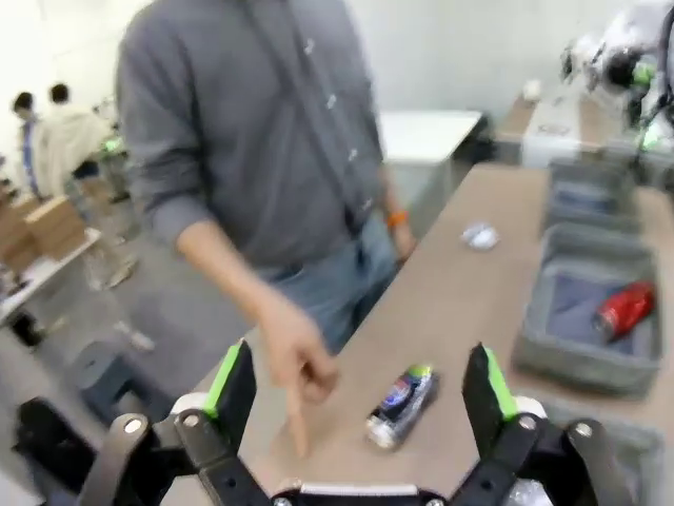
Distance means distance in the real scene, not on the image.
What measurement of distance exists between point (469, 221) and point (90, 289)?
10.362ft

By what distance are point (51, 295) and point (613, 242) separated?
3.98 m

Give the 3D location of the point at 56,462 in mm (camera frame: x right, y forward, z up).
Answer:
(-1156, 1152, -848)

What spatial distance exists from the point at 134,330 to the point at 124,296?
21.15 inches

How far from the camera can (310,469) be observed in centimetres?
45.3

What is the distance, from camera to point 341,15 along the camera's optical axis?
54.9 cm

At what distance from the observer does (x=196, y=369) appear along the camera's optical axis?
6.060 feet

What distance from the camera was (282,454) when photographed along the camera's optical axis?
0.48 metres

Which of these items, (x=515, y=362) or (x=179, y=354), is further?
(x=179, y=354)

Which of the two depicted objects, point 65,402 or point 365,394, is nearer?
point 365,394

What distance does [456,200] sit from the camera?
93.0 centimetres

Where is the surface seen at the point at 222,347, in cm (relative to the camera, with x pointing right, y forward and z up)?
(-57.0, 193.9, -45.7)

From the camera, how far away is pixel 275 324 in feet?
1.43

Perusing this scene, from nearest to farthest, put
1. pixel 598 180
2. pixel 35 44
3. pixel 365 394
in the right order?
pixel 365 394 → pixel 598 180 → pixel 35 44

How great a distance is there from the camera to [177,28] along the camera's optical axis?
420 mm

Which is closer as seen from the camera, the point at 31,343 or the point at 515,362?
the point at 515,362

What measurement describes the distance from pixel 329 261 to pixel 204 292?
1.89 meters

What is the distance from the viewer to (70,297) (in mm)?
2845

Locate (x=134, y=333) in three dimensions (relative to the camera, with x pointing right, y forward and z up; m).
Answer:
(-1.218, 2.136, -0.451)

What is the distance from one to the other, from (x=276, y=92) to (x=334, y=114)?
0.10m

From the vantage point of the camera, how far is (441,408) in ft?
1.60

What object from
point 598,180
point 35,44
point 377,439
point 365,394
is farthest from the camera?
point 35,44

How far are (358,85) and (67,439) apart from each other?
1750 mm
